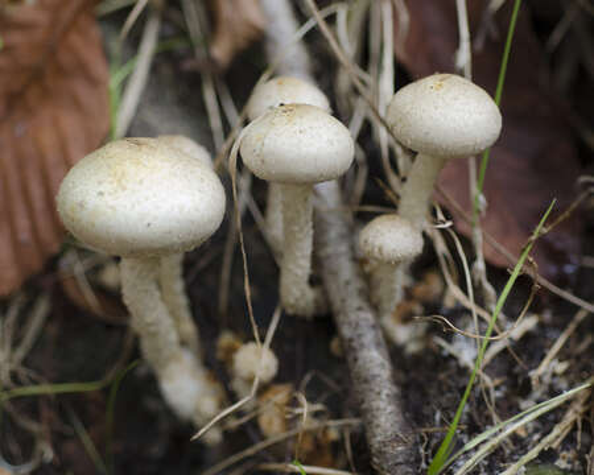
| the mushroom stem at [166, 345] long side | 46 mm |
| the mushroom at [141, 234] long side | 55 mm |
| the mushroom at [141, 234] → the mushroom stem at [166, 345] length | 49 mm |
